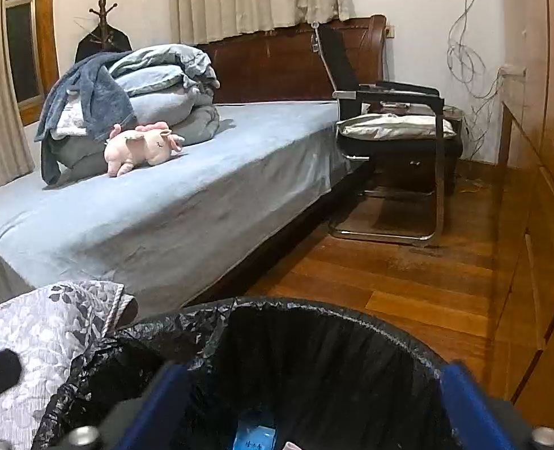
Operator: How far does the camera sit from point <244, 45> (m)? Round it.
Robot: 2.4
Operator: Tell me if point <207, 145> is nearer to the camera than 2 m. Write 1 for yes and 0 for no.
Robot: 1
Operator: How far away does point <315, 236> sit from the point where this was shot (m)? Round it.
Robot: 1.5
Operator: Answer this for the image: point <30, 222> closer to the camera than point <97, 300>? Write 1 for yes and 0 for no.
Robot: 0
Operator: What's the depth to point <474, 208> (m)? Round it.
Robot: 1.6
